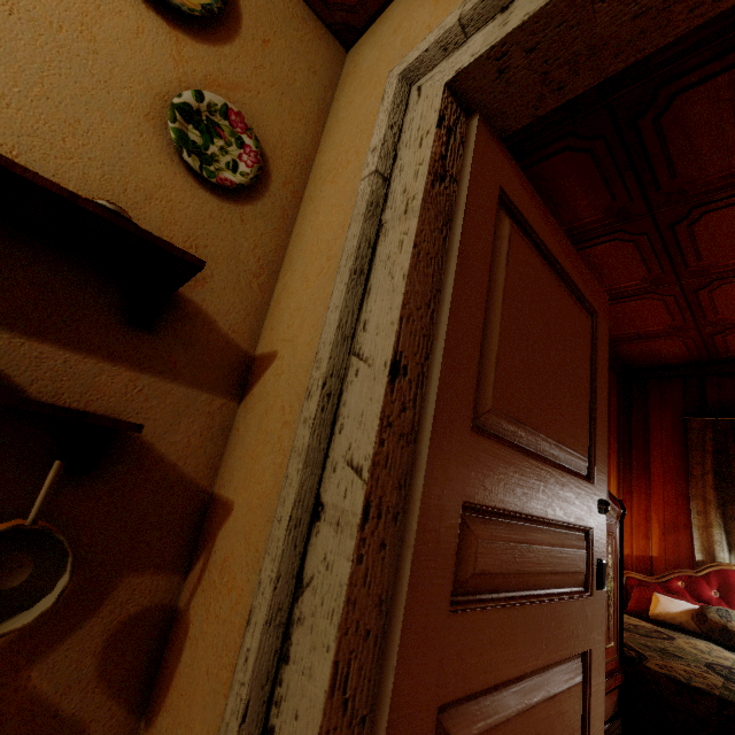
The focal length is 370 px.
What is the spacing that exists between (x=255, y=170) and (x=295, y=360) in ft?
2.37

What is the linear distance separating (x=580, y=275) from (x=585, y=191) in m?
1.02

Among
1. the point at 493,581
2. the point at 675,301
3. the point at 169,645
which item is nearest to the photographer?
the point at 493,581

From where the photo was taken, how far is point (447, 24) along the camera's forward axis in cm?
94

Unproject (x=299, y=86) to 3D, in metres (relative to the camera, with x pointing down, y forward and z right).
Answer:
(-1.11, 1.45, -0.27)

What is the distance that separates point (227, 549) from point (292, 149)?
138 cm

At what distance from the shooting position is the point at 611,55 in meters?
0.81

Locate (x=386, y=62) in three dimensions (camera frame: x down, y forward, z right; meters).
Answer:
(-1.06, 1.28, 0.07)

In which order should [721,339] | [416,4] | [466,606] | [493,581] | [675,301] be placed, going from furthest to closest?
[721,339]
[675,301]
[416,4]
[493,581]
[466,606]

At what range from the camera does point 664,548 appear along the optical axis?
3.48 meters

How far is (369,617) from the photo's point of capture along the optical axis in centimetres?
63

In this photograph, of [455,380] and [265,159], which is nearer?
[455,380]

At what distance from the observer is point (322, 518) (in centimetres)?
70

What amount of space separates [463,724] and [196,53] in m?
1.94

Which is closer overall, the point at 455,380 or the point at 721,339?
the point at 455,380

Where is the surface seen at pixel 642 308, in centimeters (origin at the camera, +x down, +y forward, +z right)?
(-49, 305, 228)

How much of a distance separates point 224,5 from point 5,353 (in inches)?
50.2

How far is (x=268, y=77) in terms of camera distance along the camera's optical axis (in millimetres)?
1360

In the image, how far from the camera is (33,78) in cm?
91

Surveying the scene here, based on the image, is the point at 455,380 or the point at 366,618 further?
the point at 455,380

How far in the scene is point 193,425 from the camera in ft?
3.56

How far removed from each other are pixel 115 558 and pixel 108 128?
1143 millimetres

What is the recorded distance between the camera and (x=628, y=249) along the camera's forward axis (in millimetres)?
2455
